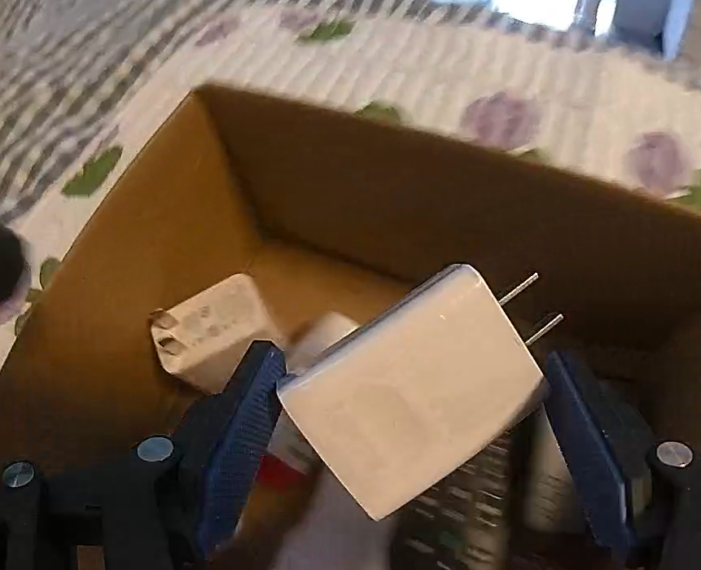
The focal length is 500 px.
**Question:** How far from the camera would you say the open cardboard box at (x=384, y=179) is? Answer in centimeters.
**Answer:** 17.6 centimeters or so.

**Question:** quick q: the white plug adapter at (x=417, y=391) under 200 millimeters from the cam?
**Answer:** Yep.

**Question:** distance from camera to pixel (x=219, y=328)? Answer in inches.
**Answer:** 7.7 inches.

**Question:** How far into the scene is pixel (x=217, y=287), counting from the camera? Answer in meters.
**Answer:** Looks like 0.203 meters.

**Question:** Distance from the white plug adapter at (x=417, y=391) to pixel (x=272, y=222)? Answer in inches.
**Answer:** approx 6.2 inches

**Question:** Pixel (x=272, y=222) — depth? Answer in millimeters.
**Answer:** 249 millimeters.

